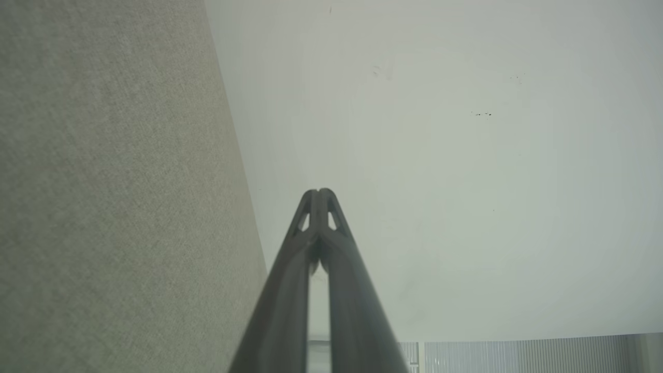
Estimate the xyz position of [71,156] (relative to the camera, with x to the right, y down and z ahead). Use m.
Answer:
(-0.133, -0.012, 0.125)

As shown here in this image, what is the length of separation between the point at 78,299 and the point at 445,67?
606 millimetres

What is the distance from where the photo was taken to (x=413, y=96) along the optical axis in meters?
0.541

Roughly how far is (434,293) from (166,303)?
87.1 centimetres

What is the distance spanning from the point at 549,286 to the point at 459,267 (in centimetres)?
36.9

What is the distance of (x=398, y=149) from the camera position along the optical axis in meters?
0.611

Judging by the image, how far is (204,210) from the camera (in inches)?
9.93

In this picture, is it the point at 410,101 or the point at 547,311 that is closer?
the point at 410,101

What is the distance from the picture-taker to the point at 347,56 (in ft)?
1.629

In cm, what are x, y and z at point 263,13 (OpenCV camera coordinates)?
(-12.0, -30.3, 45.5)

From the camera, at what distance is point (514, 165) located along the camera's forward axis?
62.5 cm

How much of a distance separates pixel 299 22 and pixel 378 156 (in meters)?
0.334

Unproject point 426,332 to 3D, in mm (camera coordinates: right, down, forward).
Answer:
(374, 593, 965)

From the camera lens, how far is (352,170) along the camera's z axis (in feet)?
2.110

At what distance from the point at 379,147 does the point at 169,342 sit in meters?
0.522

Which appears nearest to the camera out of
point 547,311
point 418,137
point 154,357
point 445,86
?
point 154,357

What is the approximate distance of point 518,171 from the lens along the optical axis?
63.4cm

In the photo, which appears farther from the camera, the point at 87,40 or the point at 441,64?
the point at 441,64

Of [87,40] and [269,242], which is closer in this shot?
[87,40]

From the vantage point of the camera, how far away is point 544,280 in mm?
835

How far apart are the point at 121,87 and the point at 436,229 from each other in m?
0.751

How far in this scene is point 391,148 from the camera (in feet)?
2.000

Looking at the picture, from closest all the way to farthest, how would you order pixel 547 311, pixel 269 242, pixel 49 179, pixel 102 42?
pixel 49 179 → pixel 102 42 → pixel 269 242 → pixel 547 311
